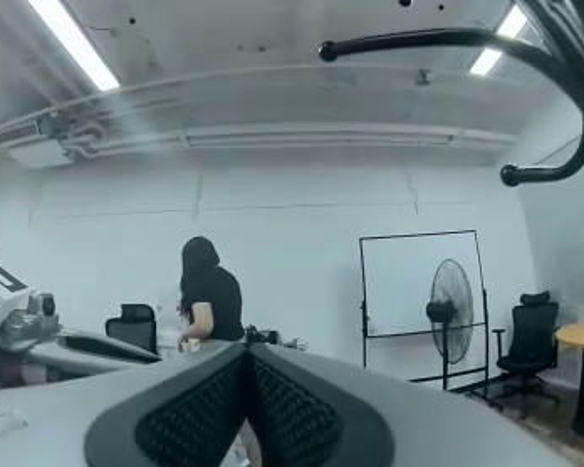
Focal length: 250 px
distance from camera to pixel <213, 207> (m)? 2.614 meters
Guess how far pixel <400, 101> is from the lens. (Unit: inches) 108.9 inches
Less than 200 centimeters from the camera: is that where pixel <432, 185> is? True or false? false
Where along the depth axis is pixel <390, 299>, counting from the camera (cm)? 221.2 centimeters
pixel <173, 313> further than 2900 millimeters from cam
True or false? false
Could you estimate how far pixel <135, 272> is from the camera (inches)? 93.7 inches
